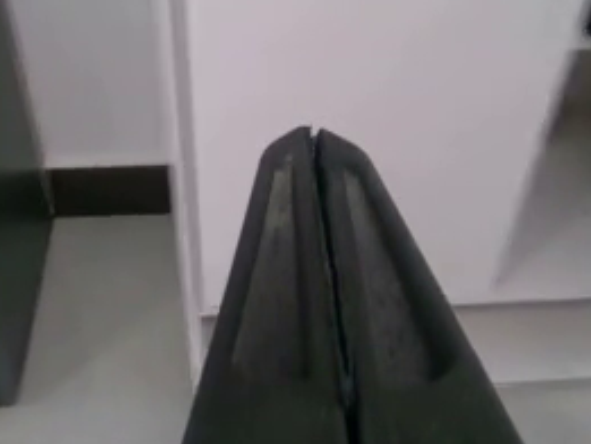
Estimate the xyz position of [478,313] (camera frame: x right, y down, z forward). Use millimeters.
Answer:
(119, 59, 492)

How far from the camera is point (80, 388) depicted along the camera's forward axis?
49.1 cm

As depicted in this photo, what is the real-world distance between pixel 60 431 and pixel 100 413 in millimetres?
27

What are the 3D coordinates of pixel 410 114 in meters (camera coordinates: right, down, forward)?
(0.052, -0.049, 0.336)

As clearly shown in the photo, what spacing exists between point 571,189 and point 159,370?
1.000ft

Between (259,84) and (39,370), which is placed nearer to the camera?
(259,84)

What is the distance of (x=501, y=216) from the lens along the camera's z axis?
0.390 metres

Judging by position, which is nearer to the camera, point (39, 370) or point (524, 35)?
point (524, 35)

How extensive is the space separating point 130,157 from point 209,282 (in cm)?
21.2

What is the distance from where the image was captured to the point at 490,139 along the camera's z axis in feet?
1.157

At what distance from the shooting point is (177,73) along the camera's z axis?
31.1cm

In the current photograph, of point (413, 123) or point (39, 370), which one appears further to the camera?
point (39, 370)

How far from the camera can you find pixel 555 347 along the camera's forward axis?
501 mm

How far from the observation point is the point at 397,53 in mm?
312

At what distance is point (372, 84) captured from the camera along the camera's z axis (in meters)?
0.322

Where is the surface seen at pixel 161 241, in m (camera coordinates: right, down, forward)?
(-0.109, 0.015, 0.595)

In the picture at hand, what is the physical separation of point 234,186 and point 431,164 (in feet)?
0.313

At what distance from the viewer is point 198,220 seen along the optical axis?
1.210 feet

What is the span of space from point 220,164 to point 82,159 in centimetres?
26.6

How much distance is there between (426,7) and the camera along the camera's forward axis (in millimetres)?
298

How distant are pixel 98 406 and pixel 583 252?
0.323 meters
